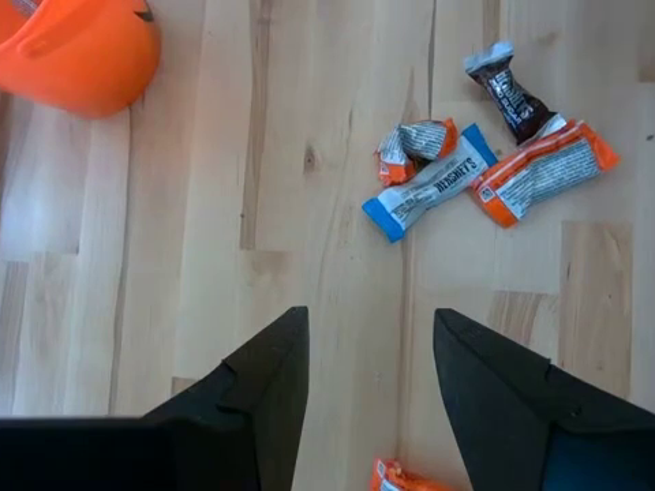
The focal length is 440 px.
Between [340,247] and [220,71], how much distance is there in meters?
0.163

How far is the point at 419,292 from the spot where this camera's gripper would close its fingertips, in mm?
195

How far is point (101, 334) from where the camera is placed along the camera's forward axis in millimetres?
335

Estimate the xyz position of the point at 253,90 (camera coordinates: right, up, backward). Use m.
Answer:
(-0.055, 0.115, -0.330)

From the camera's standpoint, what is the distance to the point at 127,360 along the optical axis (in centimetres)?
32.9

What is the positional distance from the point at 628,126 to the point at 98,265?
38.7 centimetres

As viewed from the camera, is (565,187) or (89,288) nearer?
(565,187)

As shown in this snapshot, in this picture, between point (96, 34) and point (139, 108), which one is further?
point (139, 108)

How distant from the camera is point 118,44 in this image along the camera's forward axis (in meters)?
0.291

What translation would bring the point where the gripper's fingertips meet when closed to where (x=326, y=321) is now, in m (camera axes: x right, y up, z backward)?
(-0.012, -0.032, -0.197)

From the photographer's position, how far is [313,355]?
30.6 centimetres

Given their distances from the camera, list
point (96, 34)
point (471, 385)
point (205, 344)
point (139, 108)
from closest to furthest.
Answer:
point (471, 385) < point (96, 34) < point (205, 344) < point (139, 108)

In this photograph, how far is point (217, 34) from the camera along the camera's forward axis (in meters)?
0.339

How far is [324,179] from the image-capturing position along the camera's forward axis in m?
0.315

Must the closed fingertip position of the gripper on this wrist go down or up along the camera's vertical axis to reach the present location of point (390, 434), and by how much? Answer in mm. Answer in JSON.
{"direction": "down", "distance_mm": 106}

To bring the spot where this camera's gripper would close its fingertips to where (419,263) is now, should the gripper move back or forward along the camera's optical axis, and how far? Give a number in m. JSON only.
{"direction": "forward", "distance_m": 0.189}

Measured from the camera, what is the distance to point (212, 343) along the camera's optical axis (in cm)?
31.9

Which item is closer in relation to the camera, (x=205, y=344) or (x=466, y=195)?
(x=466, y=195)

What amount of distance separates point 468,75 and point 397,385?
0.211m

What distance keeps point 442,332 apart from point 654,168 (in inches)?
10.36

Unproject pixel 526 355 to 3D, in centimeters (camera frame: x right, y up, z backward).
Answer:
(3.6, -2.0, -7.9)

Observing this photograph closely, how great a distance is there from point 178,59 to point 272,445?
343mm

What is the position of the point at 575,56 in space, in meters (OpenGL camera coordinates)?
(0.165, 0.126, -0.292)

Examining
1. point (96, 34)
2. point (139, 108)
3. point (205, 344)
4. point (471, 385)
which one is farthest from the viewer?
point (139, 108)

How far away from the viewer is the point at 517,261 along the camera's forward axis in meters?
0.288

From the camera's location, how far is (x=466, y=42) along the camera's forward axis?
12.02 inches

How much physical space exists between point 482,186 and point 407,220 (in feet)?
0.175
